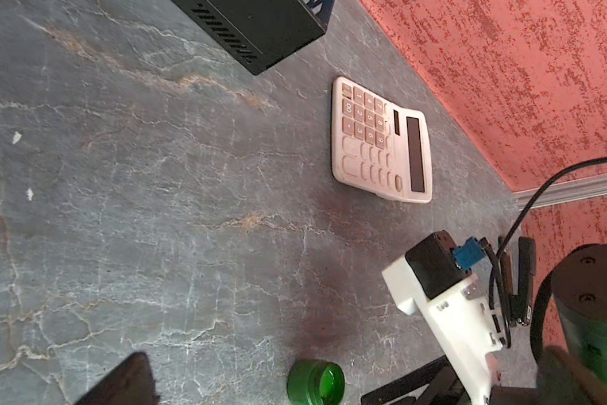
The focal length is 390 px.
Operator: Tell me whether the green paint jar at x=316, y=377 sits left of the fingers. (yes/no)
Robot: yes
Operator: Should the TCP slide left or right to align with the calculator?
Robot: right
Operator: How far is the green paint jar at x=316, y=377 beyond where the jaws currently end, along the gripper axis? Give it in cm. A rough figure will do. Number only.
Robot: 12
Operator: Do the fingers need to come up or go down in the wrist cam's view to aim at the green paint jar at x=316, y=377?
Robot: down
Operator: how far forward must the claw go to be level with the calculator
Give it in cm. A rough figure will do. Number only.
Robot: 35
